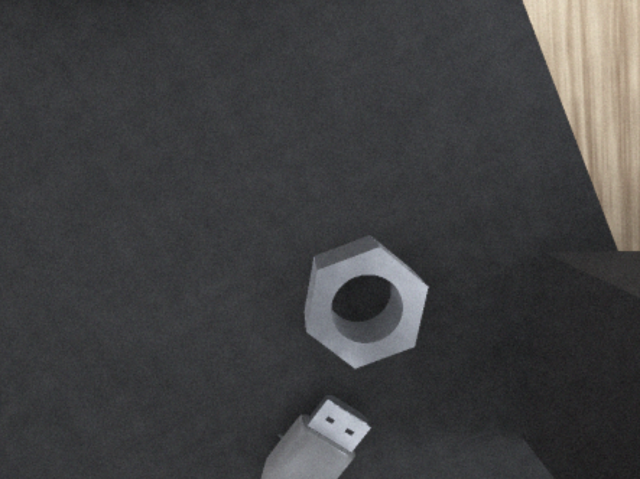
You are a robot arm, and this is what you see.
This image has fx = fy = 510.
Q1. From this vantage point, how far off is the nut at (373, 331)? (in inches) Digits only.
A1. 4.9

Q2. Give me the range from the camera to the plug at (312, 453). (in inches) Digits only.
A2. 5.1

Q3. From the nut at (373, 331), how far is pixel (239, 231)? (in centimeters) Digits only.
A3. 4.1

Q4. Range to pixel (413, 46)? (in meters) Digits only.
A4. 0.119

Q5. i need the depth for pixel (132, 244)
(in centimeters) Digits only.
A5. 12.4

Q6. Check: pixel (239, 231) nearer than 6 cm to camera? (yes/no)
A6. No.

